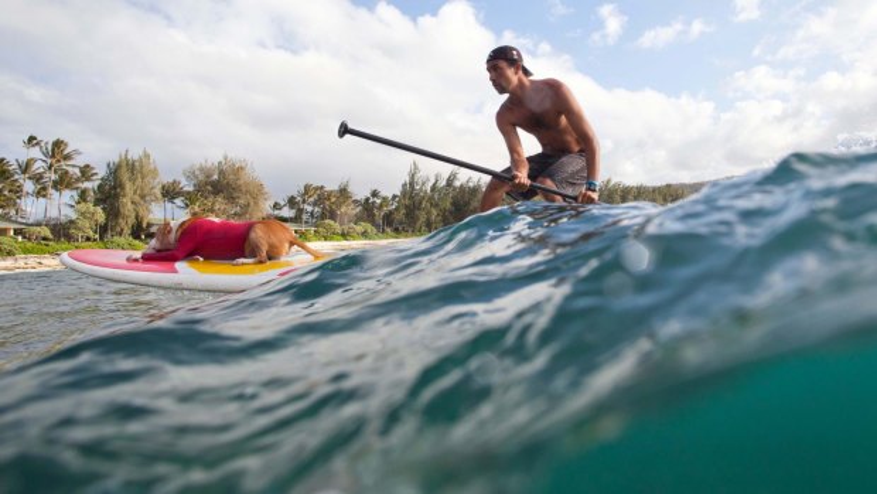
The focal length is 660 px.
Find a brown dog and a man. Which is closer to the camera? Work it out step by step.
Brown dog: pixel (222, 241), depth ≈ 388.4 cm
Man: pixel (548, 130), depth ≈ 302.8 cm
Comparison: 302.8 < 388.4
Closer: man
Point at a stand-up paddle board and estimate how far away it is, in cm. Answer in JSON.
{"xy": [180, 269], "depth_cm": 361.2}
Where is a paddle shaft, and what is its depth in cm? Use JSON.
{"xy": [443, 159], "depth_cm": 294.0}
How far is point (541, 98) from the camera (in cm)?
289.8
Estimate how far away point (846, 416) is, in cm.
105.1
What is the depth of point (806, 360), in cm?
106.8
